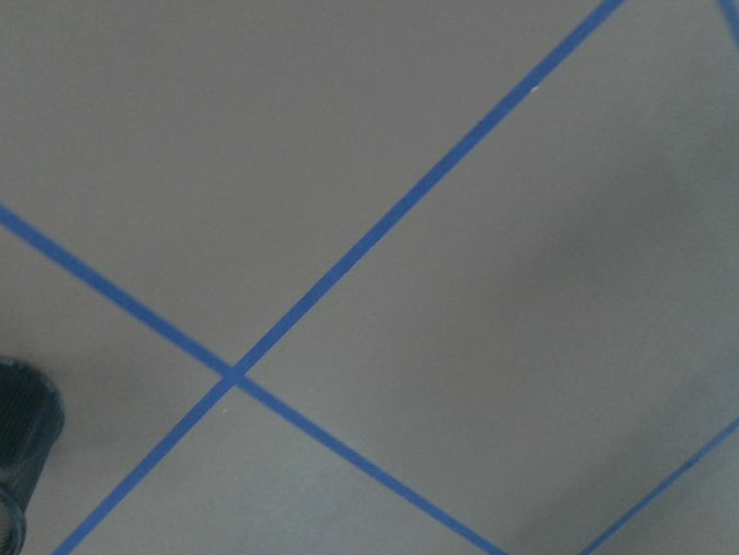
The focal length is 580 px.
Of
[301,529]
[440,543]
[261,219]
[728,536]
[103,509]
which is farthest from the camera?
[728,536]

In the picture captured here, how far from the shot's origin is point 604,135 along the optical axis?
15.66 inches

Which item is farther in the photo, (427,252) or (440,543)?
(440,543)

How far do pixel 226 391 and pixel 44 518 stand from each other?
16.4 cm

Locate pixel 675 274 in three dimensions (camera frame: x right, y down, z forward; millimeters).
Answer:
(243, -2, 459)

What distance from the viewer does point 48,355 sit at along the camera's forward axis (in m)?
0.38

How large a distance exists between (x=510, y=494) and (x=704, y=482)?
0.701 feet

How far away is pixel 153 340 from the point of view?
38.8 centimetres

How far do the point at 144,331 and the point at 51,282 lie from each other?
62 millimetres

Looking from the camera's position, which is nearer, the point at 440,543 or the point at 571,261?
the point at 571,261

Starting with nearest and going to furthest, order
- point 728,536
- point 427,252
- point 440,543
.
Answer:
1. point 427,252
2. point 440,543
3. point 728,536

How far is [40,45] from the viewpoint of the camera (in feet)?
1.01

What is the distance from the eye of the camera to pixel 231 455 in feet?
1.43

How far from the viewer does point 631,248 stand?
1.444 feet

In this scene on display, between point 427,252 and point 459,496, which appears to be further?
point 459,496

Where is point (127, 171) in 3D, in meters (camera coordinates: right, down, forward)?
(-0.142, -0.062, 0.342)

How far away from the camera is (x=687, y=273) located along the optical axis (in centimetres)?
46.1

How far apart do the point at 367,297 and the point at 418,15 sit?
184mm

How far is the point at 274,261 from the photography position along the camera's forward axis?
38.3 centimetres

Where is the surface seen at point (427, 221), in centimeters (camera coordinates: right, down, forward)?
(4.0, -3.8, 39.6)

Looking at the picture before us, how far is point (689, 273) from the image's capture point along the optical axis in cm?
46.1

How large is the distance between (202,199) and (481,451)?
1.002 ft

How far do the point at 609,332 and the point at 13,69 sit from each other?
17.41 inches
